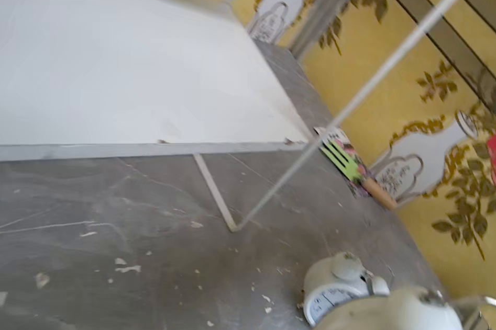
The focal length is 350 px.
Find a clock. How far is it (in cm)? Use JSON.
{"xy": [339, 280], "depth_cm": 37.9}
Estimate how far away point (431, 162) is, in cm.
77.1
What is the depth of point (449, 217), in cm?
75.7
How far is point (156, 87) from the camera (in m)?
0.255
